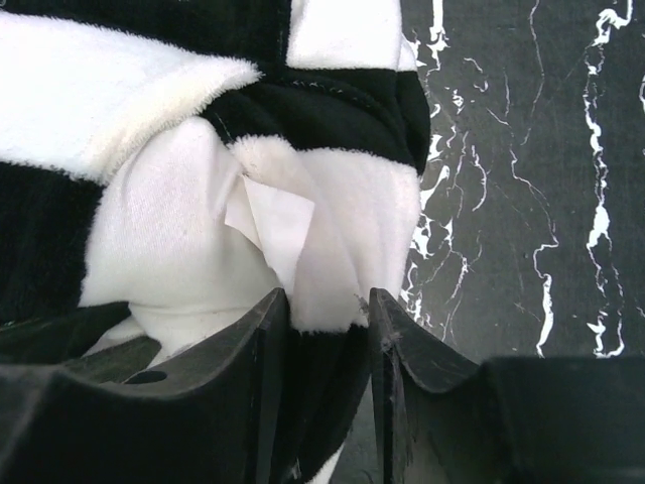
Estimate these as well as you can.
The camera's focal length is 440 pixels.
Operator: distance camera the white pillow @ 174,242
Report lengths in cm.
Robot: 14.9
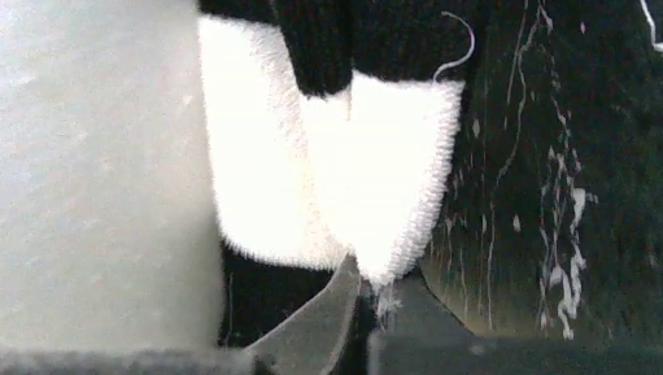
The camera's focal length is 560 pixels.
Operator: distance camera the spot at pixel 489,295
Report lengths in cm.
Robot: 19.2
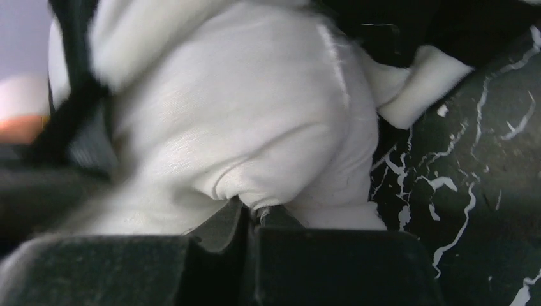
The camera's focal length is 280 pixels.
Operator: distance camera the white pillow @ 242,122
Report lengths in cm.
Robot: 11.5
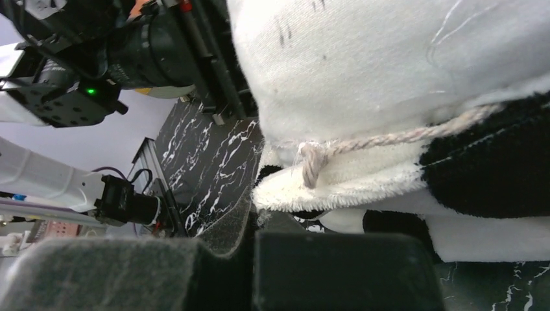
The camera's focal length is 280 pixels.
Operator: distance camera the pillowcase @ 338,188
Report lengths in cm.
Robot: 9.4
